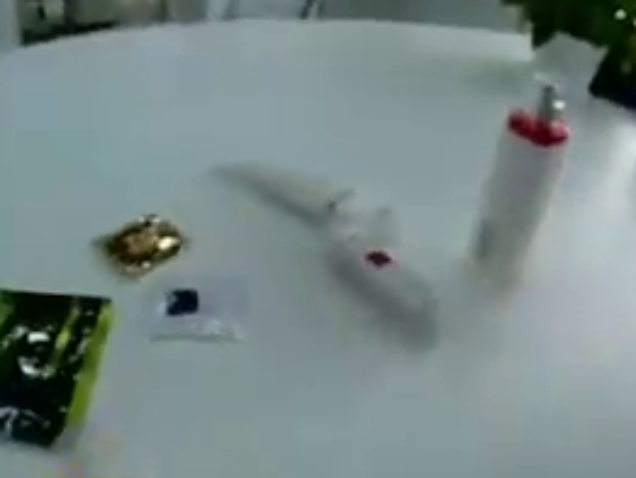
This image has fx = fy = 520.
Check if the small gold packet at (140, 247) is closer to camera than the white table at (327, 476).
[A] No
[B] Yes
A
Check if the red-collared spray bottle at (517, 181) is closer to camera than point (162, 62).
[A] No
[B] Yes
B
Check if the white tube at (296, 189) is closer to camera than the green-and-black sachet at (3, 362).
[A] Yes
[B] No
B
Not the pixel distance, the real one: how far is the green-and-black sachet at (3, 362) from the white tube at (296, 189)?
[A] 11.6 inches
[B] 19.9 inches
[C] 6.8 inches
A
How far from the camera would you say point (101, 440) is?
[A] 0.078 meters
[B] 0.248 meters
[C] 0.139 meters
B
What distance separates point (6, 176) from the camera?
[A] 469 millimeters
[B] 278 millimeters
A
